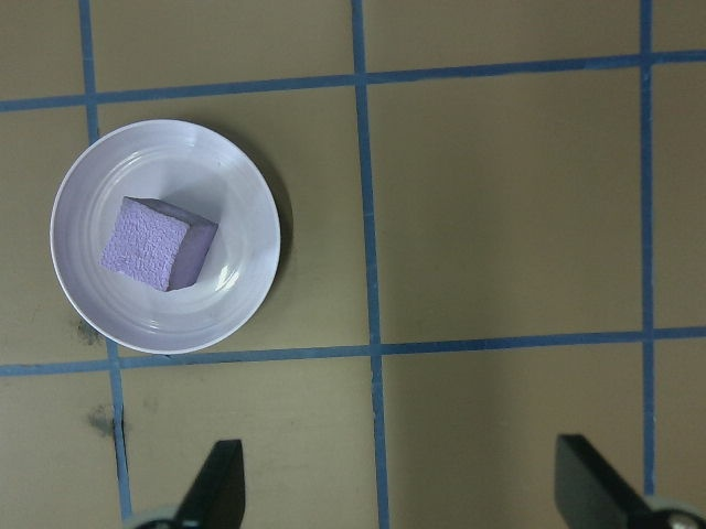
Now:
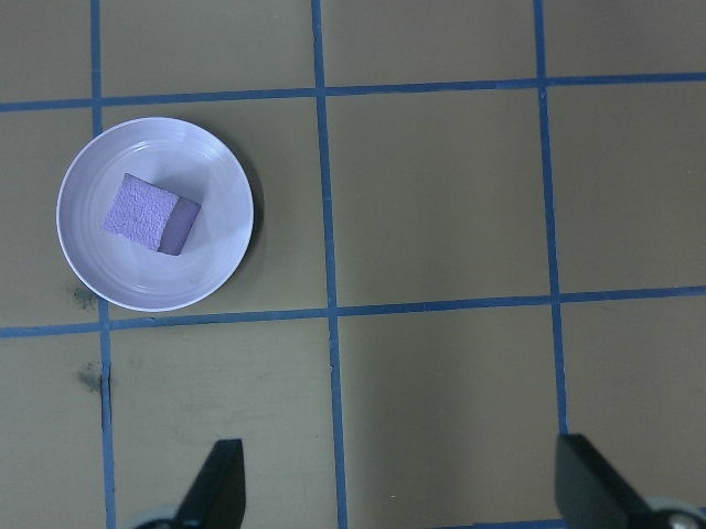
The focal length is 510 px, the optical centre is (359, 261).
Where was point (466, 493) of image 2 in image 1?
out of view
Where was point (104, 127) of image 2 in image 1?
[100, 131]
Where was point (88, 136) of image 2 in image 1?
[82, 143]
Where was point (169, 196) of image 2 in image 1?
[177, 225]
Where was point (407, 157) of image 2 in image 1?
[468, 160]
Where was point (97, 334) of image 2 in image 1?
[107, 373]
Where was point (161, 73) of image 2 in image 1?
[165, 60]
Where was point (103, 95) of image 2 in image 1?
[97, 90]
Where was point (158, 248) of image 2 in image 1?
[166, 288]
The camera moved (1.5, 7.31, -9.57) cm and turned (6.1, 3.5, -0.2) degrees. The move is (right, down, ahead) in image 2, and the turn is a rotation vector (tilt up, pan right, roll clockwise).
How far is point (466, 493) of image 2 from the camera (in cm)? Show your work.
Match in image 1: out of view, so can't triangulate
Depth ~ 53.4 cm
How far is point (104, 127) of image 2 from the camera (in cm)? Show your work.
Match in image 1: (100, 131)
Lens distortion: small
Corrected for the turn = (100, 131) rotated by (-6.1, -3.5, 0.2) degrees = (66, 183)
Parallax in y = 183 - 127 = 56 px
Pixels from centre = 183 - 261 = -78 px
Depth = (focal length * move down - pixels from centre * move ahead) / parallax = (510 * 7.31 - (-78) * (-9.57)) / 56 = (3728.1 - 746.46) / 56 = 2981.64 / 56 = 53.2 cm
